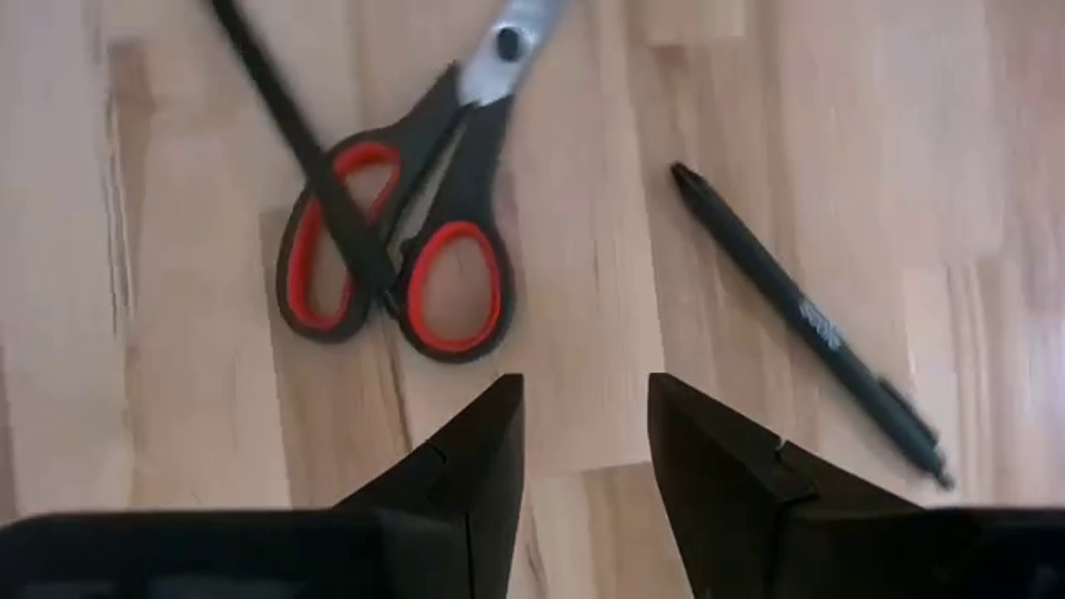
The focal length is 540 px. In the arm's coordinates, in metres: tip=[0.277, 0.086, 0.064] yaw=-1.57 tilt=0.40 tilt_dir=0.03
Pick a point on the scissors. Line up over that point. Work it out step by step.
Scissors: at (401, 250)
Spot straight below the gripper: (577, 363)
Gap right in the image ≈ -0.059 m
Gap up in the image ≈ 0.038 m
Image right, in the arm's axes = (cos(yaw), sin(yaw)) = (cos(-1.57), sin(-1.57)) = (0.001, -1.000)
Image up, in the arm's axes = (-sin(yaw), cos(yaw)) = (1.000, 0.001)
Move = gap right × image right + gap up × image up = -0.059 × (0.001, -1.000) + 0.038 × (1.000, 0.001) = (0.038, 0.059) m
New position = tip + move = (0.277, 0.086) + (0.038, 0.059) = (0.315, 0.145) m
Length of the move = √(0.038² + 0.059²) = 0.070 m
Lined up before the move (within 0.02 m)? 0.070 ≥ 0.02, so no
